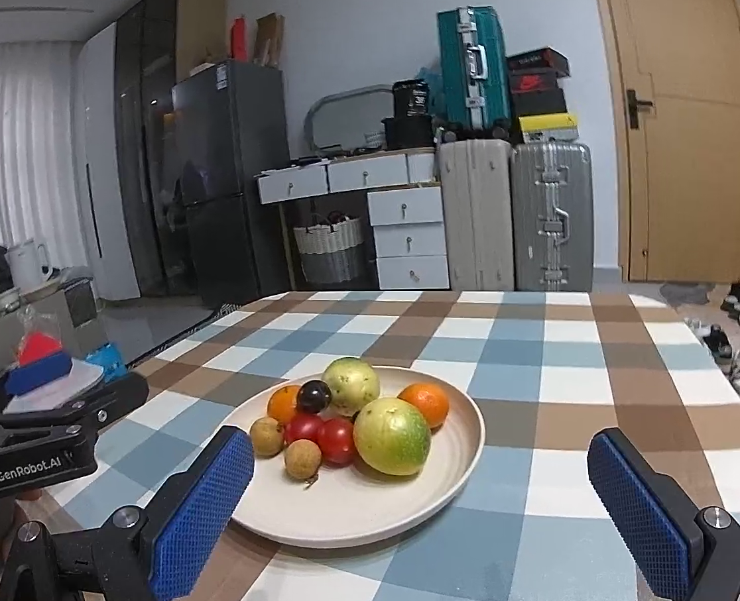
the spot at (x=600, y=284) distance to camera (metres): 1.948
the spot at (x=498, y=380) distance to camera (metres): 0.360
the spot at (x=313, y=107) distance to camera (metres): 2.280
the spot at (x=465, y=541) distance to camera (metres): 0.193
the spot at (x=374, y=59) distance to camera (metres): 2.107
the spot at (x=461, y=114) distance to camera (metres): 1.645
